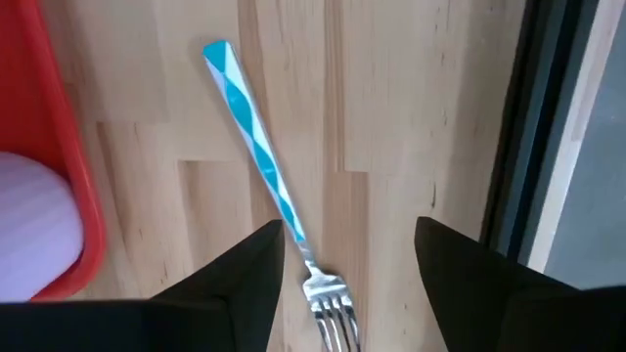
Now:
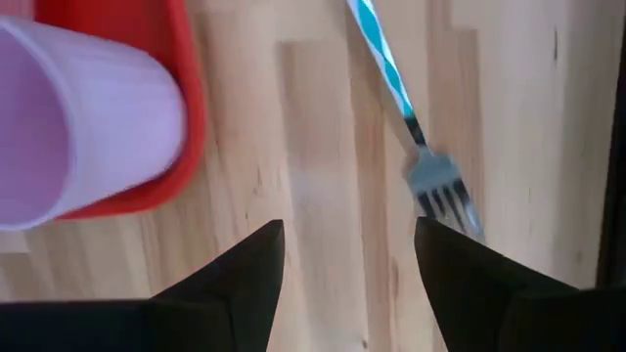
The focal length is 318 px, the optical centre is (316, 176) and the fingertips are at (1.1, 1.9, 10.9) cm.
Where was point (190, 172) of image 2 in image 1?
[98, 262]
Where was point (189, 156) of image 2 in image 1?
[94, 248]
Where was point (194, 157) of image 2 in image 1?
[100, 249]
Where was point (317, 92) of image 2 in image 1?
[220, 208]
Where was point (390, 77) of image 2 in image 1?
[285, 213]
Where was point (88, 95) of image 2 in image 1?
out of view
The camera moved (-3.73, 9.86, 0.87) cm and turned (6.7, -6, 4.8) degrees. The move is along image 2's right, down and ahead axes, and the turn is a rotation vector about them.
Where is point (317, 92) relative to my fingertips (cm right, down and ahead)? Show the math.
Same point in image 1: (220, 208)
Lens distortion: small
Corrected for the turn = (220, 208) rotated by (-6.7, 6, -4.8) degrees = (258, 251)
Disparity in y = 251 − 92 = 159 px
Pixels from centre = 251 − 176 = 75 px
Depth = (focal length × move down − pixels from centre × move ahead) ÷ disparity = (318 × 9.86 − 75 × 0.87) ÷ 159 = (3135.48 − 65.25) ÷ 159 = 3070.23 ÷ 159 = 19.3 cm
Right of the camera = (x − centre x) × depth ÷ focal length = (317 − 316) × 19.3 ÷ 318 = 0.1 cm
Down from the camera = (y − centre y) × depth ÷ focal length = (92 − 176) × 19.3 ÷ 318 = -5.1 cm
Offset = (right, down, depth) − fingertips = (0.1, -5.1, 19.3) − (1.1, 1.9, 10.9) = (-1.0, -7.0, 8.4) cm
Is that point where the fingertips would close? no
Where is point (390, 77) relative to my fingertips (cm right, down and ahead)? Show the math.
Same point in image 1: (285, 213)
Lens distortion: small
Corrected for the turn = (285, 213) rotated by (-6.7, 6, -4.8) degrees = (323, 252)
Disparity in y = 252 − 77 = 175 px
Pixels from centre = 252 − 176 = 76 px
Depth = (focal length × move down − pixels from centre × move ahead) ÷ disparity = (318 × 9.86 − 76 × 0.87) ÷ 175 = (3135.48 − 66.12) ÷ 175 = 3069.36 ÷ 175 = 17.5 cm
Right of the camera = (x − centre x) × depth ÷ focal length = (390 − 316) × 17.5 ÷ 318 = 4.1 cm
Down from the camera = (y − centre y) × depth ÷ focal length = (77 − 176) × 17.5 ÷ 318 = -5.4 cm
Offset = (right, down, depth) − fingertips = (4.1, -5.4, 17.5) − (1.1, 1.9, 10.9) = (3.0, -7.3, 6.6) cm
Is that point where the fingertips would close? no
